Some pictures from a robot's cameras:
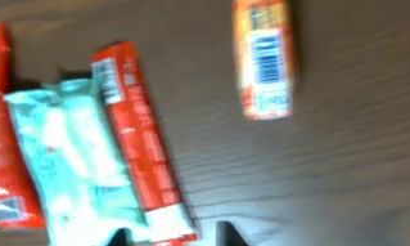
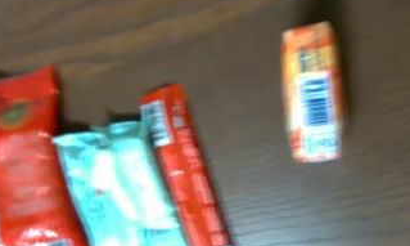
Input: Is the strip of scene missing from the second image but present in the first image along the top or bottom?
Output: bottom
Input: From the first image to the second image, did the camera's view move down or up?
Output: up
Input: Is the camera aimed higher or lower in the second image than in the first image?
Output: higher
